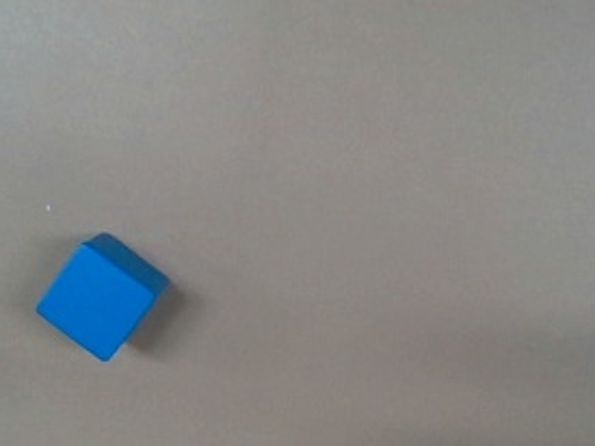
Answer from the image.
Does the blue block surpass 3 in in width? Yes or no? No
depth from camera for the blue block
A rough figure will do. ~18 in
